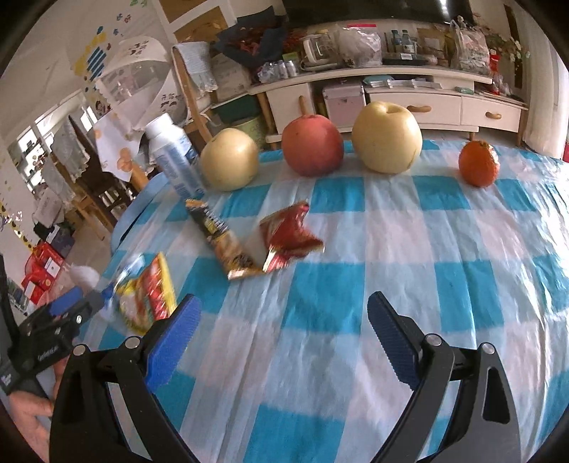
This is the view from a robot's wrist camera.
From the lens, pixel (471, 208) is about 0.15 metres away.
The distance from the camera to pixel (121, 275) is 0.19 metres.
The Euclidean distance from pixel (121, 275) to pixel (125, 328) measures 0.06 metres.
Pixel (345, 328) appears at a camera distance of 0.13 metres.
